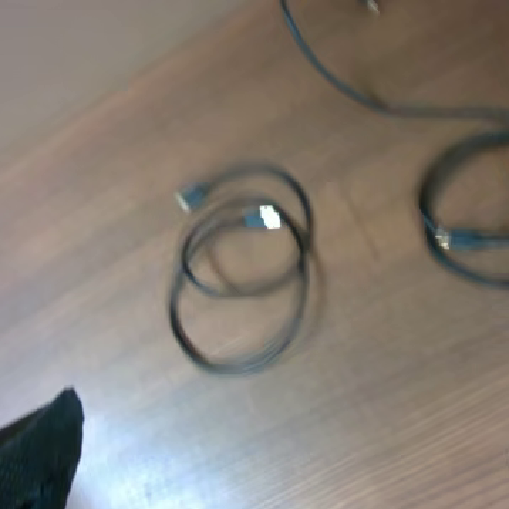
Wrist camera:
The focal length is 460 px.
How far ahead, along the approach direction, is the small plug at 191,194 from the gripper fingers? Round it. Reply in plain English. 38 cm more.
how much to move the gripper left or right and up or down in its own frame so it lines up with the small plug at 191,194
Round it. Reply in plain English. It's 12 cm left and 7 cm down in the gripper's frame.
